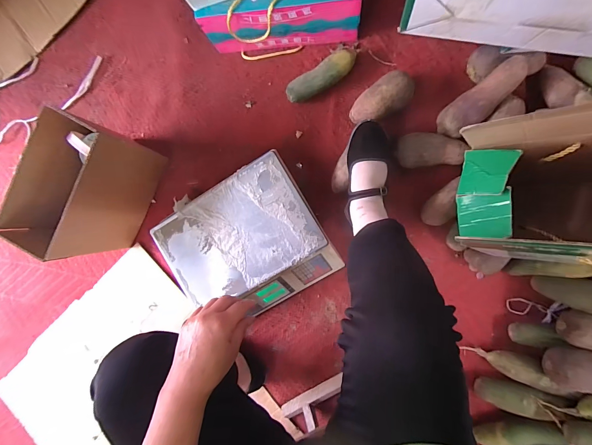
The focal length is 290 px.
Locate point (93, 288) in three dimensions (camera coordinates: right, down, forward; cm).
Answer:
(-56.1, 18.2, 81.7)

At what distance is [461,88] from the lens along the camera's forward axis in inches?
26.45

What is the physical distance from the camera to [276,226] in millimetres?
625

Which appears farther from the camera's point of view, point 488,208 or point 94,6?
point 94,6

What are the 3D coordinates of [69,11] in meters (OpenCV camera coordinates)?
(-0.630, -0.587, 0.821)

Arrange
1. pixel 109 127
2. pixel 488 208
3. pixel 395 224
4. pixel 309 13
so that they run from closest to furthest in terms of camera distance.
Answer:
pixel 488 208 → pixel 395 224 → pixel 309 13 → pixel 109 127

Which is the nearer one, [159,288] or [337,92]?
[337,92]

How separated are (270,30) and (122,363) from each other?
26.43 inches

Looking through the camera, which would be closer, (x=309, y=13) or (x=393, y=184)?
(x=309, y=13)

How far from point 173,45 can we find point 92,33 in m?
0.264

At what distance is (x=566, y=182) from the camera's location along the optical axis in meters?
0.535

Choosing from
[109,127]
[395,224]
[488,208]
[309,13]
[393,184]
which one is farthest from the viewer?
[109,127]

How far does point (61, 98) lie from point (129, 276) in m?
0.525

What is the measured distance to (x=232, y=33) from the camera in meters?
0.624

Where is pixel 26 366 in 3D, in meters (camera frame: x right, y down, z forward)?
(-0.802, 0.427, 0.877)

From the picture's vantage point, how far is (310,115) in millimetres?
703

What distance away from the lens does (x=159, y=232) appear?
26.26 inches

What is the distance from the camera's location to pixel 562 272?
551 millimetres

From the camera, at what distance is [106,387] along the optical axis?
1.216ft

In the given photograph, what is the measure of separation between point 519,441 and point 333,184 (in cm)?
67.5

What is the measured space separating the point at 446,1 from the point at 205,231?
0.559 metres

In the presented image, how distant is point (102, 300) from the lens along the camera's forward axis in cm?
82.6

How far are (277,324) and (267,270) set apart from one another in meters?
0.185
